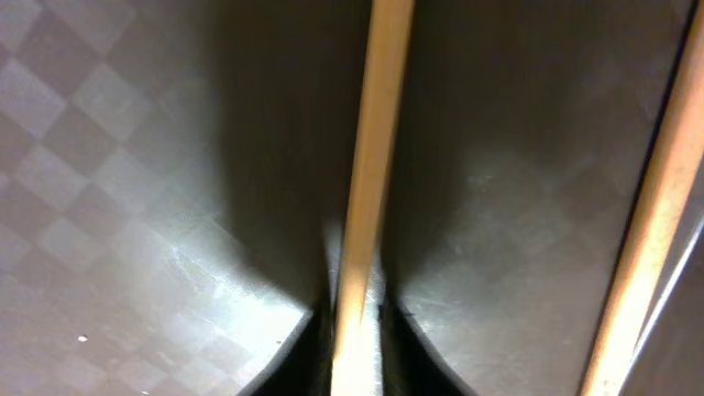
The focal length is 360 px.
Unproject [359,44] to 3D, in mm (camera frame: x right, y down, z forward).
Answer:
(2, -30, 71)

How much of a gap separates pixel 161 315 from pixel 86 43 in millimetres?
68

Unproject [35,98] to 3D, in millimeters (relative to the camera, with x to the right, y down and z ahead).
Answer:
(-66, -21, 74)

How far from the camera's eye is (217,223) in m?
0.086

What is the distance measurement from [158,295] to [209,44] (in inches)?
2.58

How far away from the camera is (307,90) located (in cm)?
7.4

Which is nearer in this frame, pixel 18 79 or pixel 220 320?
pixel 18 79

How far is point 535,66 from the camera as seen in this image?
7.1 cm

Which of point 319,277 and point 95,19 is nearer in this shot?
point 95,19

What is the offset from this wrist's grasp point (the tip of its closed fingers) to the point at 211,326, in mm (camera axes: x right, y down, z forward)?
(-38, 1, 4)

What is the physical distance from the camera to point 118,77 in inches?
2.87

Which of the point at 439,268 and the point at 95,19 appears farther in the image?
the point at 439,268

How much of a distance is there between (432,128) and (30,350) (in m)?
0.127

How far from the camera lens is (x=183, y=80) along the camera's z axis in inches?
2.88

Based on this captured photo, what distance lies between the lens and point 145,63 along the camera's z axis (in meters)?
0.072

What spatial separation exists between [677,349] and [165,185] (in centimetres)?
14.2

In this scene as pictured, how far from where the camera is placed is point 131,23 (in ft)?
0.226

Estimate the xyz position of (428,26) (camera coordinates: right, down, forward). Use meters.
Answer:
(0.015, -0.033, 0.068)

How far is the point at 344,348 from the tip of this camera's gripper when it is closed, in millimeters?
7

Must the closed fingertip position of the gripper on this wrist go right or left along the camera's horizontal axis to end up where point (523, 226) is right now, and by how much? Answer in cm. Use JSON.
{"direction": "right", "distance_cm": 4.2}

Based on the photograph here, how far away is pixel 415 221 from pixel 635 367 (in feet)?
0.264

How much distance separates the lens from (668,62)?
0.233 ft

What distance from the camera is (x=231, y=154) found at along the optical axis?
0.261ft

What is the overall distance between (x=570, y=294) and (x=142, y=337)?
118 mm
